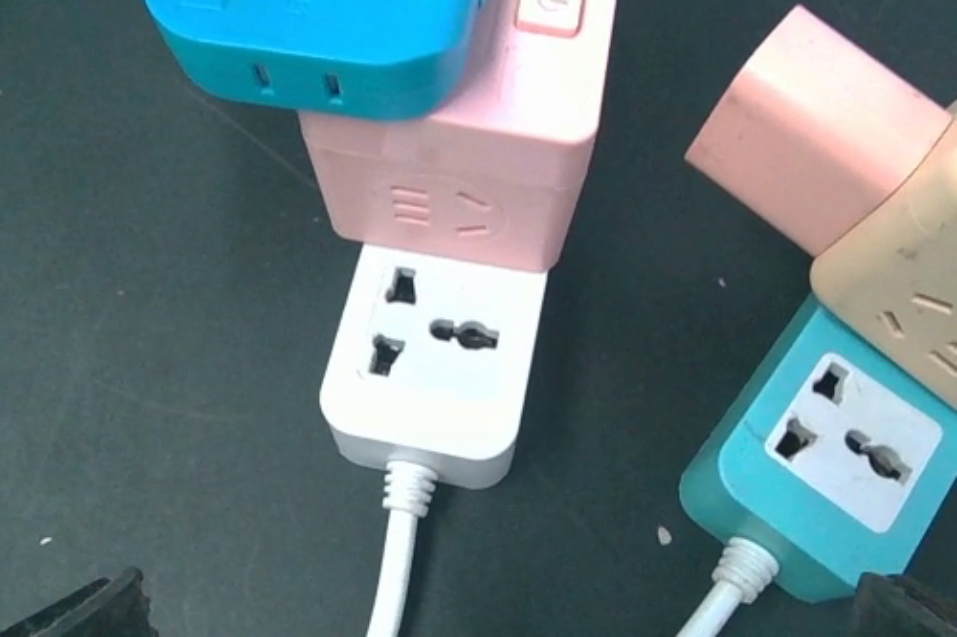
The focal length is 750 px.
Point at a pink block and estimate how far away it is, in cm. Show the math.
Pixel: (816, 132)
Opposite edges: (738, 77), (891, 192)
Size in pixels = √((891 - 738)² + (192 - 77)²) = 191 px
Real size ≈ 4.1 cm
Distance from the camera = focal length × real size / size in pixels = 750 × 4.1 / 191 = 16.1 cm
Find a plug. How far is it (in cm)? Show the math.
Pixel: (833, 460)
Opposite edges: (769, 553), (900, 371)
Size in pixels = √((900 - 769)² + (553 - 371)²) = 224 px
Real size ≈ 5.6 cm
Distance from the camera = focal length × real size / size in pixels = 750 × 5.6 / 224 = 18.8 cm
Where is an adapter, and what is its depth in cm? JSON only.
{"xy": [297, 0], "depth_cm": 12.5}
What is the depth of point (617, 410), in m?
0.213
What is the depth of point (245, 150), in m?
0.240
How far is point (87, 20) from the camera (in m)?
0.257
